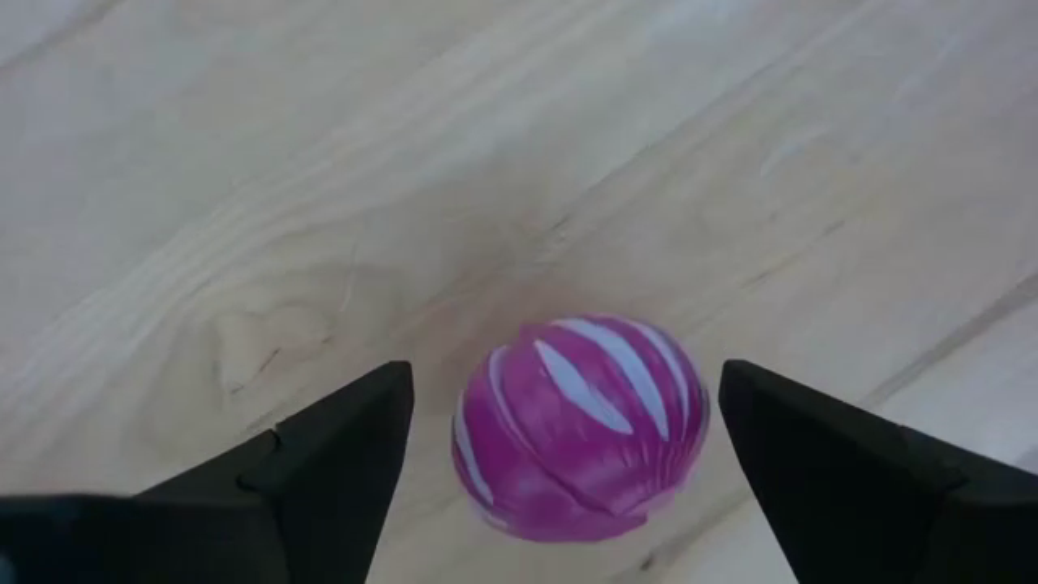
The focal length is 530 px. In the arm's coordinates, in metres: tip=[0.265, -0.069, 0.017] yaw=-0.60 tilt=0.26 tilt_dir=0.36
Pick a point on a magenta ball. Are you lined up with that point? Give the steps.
Magenta ball: pixel (579, 425)
Spot straight below the gripper: (571, 388)
Gap right in the picture ~ -0.004 m
Gap up in the picture ~ 0.000 m
Picture right, in the arm's axes = (cos(yaw), sin(yaw)) = (cos(-0.60), sin(-0.60)) = (0.825, -0.565)
Picture up, in the arm's axes = (-sin(yaw), cos(yaw)) = (0.565, 0.825)
Move = gap right * picture right + gap up * picture up = -0.004 * (0.825, -0.565) + 0.000 * (0.565, 0.825) = (-0.003, 0.002) m
New position = tip + move = (0.265, -0.069) + (-0.003, 0.002) = (0.262, -0.067) m
Length of the move = sqrt((-0.003)**2 + 0.002**2) = 0.004 m
Lined up (within 0.02 m)? 0.004 < 0.02, so yes
